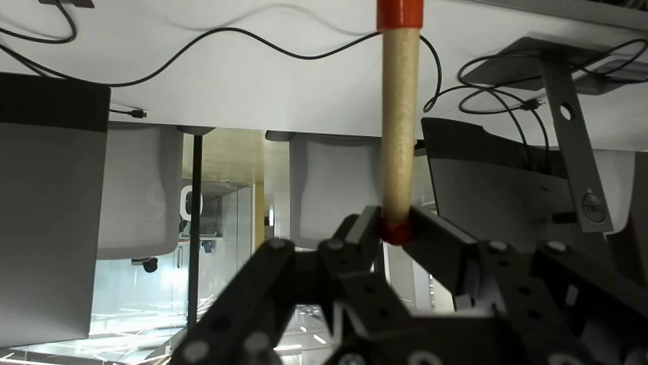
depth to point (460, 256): 123 mm
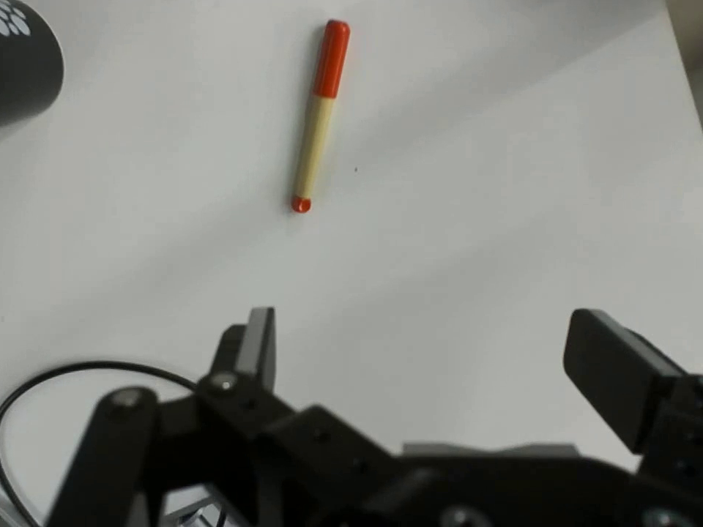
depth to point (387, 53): 363 mm
